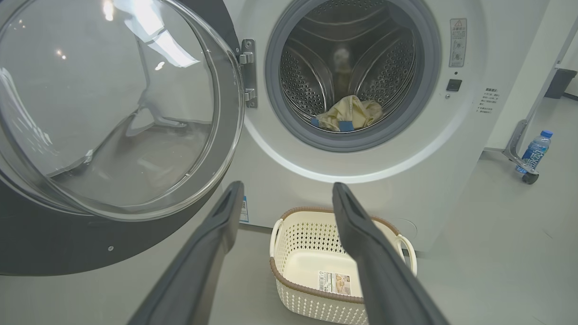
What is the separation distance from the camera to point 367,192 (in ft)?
1.813

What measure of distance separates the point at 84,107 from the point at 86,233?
0.528ft

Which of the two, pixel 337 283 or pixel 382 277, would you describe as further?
pixel 337 283

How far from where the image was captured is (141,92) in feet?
0.863

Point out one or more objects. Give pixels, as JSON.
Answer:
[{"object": "steel drum", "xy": [354, 62]}]

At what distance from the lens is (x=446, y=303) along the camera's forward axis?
1.741 feet

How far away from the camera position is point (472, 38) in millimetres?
367

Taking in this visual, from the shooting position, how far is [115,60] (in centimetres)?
23.0

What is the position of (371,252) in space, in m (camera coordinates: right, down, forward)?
(0.025, 0.028, 0.071)

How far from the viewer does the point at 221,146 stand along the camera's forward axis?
0.380 m

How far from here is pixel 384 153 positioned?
0.512 metres

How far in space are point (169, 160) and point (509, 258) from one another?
0.897m

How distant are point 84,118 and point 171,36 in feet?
0.445

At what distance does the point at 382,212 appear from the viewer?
22.65 inches

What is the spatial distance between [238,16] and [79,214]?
0.388 m

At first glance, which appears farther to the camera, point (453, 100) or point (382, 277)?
point (453, 100)

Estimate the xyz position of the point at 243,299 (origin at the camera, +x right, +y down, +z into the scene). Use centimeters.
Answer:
(-10.5, 31.7, 53.8)

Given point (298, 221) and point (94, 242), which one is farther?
point (298, 221)
